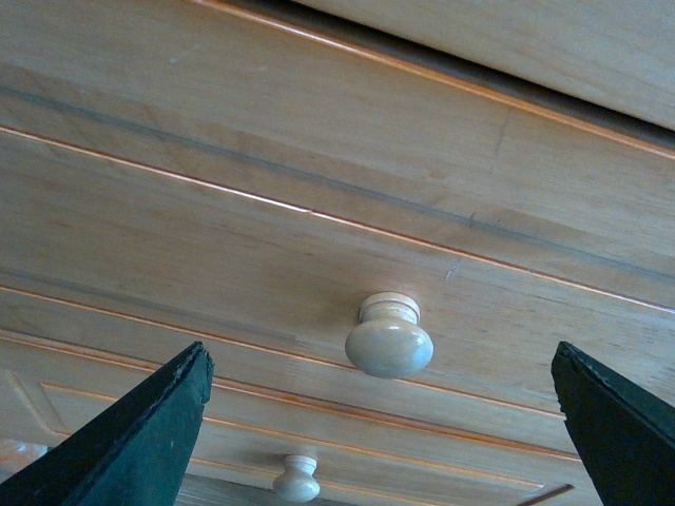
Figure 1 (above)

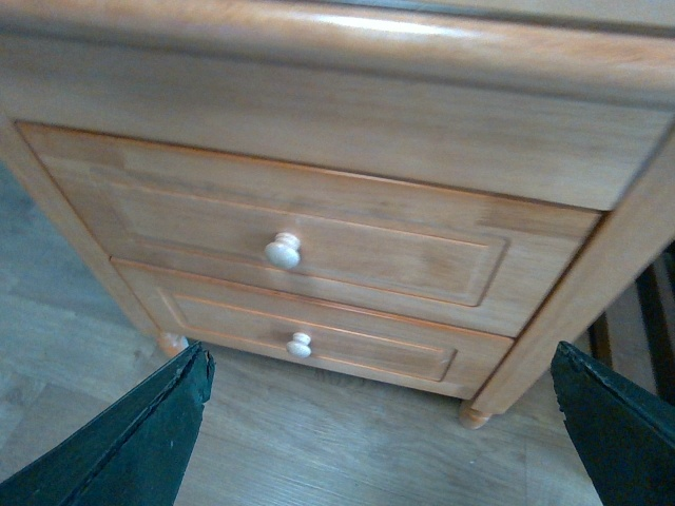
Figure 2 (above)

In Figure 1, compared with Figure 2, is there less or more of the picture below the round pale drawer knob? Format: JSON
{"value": "less"}
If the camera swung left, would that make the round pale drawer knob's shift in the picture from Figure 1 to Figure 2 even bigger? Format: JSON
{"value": "no"}
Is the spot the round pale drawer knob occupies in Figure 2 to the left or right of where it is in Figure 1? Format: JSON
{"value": "left"}
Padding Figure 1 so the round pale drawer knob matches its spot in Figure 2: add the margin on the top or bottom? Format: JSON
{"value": "bottom"}
